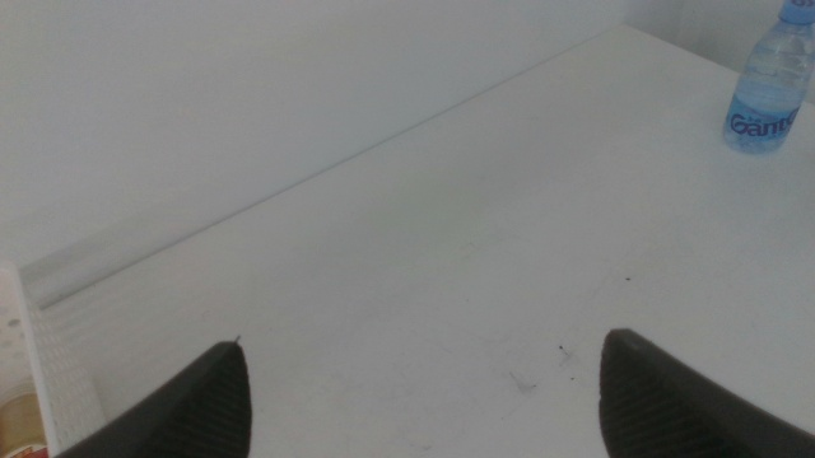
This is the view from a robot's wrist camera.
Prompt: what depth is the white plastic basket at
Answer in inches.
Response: 16.0

